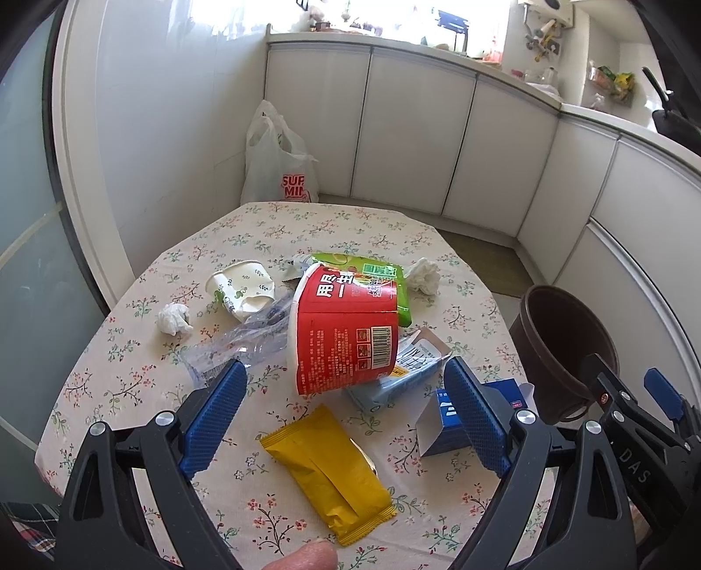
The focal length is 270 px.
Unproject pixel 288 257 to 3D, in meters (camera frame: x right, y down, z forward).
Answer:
(-0.096, -0.055, 0.442)

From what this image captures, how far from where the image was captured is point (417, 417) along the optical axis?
25.7 centimetres

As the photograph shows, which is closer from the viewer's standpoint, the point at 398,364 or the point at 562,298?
the point at 398,364

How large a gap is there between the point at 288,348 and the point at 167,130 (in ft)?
2.005

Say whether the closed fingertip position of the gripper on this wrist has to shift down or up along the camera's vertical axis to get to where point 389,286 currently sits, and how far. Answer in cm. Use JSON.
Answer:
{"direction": "up", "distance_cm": 3.8}

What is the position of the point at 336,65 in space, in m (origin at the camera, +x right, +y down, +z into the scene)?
(-0.034, -0.824, 0.733)

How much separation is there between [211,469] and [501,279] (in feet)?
3.546

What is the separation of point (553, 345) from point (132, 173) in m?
0.992

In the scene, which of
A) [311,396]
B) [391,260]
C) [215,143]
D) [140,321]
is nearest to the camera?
[311,396]

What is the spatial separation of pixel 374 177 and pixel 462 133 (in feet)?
1.332

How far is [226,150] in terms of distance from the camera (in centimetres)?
73.1

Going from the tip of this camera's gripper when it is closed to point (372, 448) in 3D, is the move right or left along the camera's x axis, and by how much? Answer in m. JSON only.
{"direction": "right", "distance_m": 0.026}

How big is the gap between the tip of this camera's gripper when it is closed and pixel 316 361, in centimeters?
7.8

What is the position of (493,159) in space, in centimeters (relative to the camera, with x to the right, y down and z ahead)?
(59.8, -53.0, 87.7)

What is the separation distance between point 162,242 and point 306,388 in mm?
584

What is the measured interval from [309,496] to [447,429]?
0.429 feet

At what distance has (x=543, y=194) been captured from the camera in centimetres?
85.8

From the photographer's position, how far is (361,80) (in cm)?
76.5

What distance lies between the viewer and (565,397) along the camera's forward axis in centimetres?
27.8

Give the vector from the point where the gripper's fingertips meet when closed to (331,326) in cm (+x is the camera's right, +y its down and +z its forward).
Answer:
(-1.1, -0.6, 8.1)

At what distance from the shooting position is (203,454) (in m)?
0.065

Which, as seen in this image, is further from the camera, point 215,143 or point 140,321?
point 215,143

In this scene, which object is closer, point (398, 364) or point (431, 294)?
point (398, 364)

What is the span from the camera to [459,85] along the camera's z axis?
71.5 cm

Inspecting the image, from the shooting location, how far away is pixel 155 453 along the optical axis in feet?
0.164

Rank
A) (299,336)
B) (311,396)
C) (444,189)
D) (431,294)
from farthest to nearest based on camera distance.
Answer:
(444,189), (431,294), (311,396), (299,336)

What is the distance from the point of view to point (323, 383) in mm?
204
